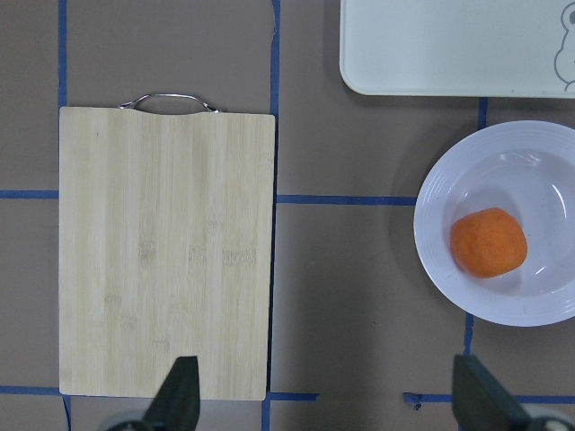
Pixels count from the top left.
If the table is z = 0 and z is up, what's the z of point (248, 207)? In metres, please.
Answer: 0.015 m.
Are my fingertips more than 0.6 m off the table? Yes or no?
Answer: No.
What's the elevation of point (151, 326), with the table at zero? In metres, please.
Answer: 0.016 m.
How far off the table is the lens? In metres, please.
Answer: 0.485 m.
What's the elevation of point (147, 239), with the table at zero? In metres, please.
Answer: 0.016 m.
